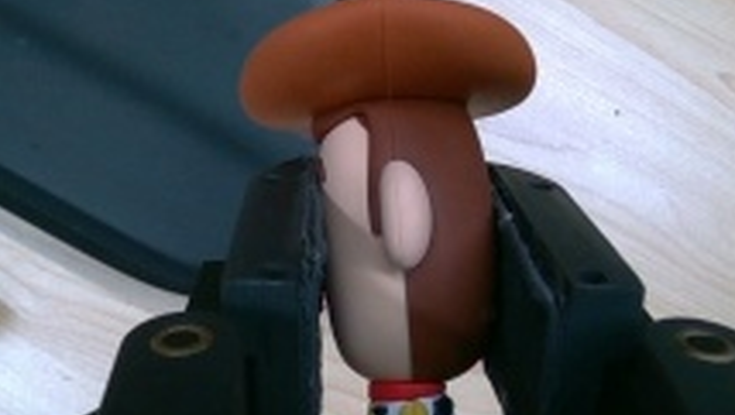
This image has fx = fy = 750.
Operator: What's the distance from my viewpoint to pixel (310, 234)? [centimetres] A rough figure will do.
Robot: around 9 cm
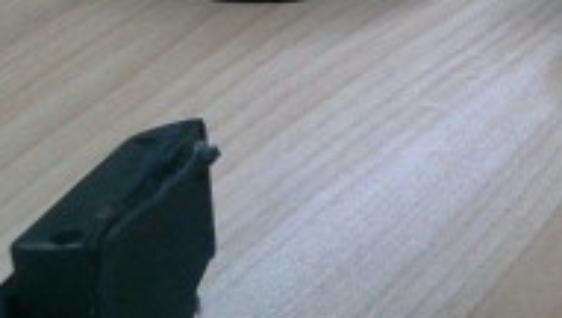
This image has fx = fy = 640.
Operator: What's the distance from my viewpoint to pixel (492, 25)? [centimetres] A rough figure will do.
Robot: around 18 cm
